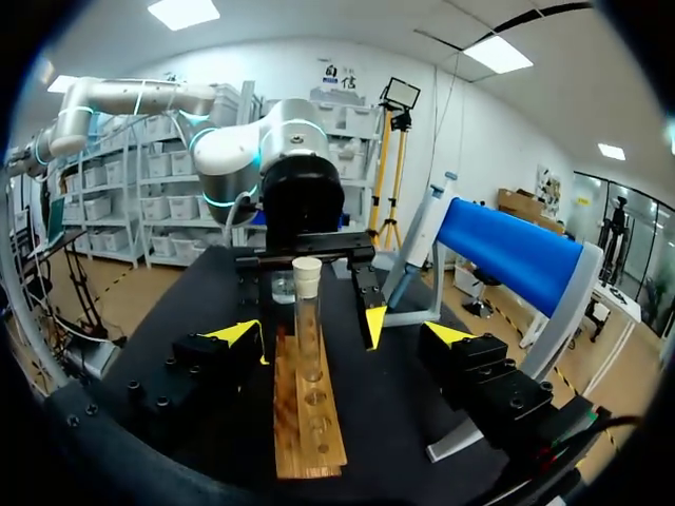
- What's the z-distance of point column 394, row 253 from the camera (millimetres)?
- Estimated at 717 millimetres.
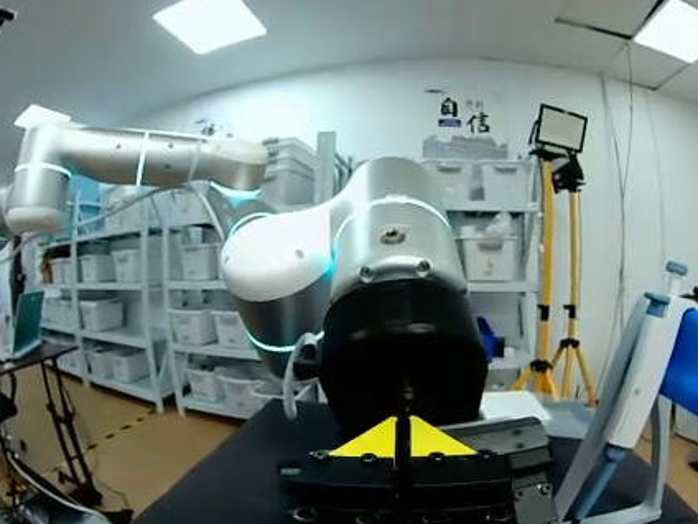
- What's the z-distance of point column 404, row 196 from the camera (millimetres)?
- Estimated at 267 millimetres.
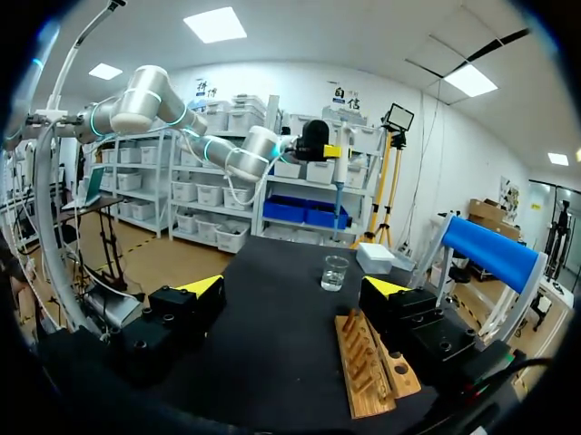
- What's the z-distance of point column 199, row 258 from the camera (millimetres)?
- Estimated at 1867 millimetres.
